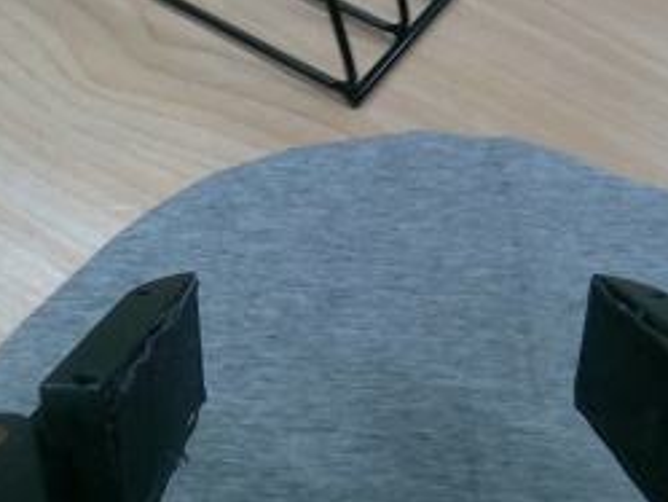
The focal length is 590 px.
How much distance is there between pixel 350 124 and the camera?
177 millimetres

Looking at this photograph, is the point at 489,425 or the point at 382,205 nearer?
the point at 489,425

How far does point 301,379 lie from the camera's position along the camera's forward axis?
0.131 meters

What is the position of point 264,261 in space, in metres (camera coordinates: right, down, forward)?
(-0.017, 0.003, 0.145)

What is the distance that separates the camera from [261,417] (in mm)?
126

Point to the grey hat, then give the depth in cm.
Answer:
(417, 355), 13.6 cm

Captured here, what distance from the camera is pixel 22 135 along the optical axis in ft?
0.536

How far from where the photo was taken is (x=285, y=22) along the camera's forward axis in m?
0.197

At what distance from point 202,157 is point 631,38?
16.0cm

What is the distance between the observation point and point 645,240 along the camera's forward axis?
157mm

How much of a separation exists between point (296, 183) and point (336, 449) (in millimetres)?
70

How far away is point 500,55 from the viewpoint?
200 millimetres

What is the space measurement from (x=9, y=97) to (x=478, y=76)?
14.4 cm

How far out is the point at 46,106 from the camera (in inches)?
6.68

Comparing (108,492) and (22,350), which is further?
(22,350)

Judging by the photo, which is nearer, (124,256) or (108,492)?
(108,492)

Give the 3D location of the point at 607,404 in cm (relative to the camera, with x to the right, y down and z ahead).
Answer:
(4.2, 2.3, 8.7)

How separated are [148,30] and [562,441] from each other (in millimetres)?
169
